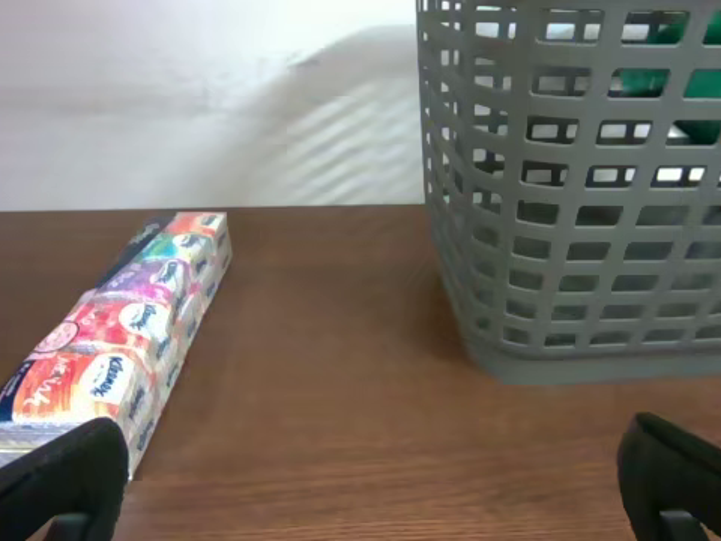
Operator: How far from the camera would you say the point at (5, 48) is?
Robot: 0.529 meters
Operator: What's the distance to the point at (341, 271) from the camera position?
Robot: 0.486 meters
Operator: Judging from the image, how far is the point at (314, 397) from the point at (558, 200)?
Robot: 0.204 meters
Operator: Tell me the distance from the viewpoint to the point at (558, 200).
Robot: 0.250 meters
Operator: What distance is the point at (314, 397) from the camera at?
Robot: 0.340 meters
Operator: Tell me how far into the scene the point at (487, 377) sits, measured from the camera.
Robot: 0.355 meters
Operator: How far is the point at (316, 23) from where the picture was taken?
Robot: 0.521 meters
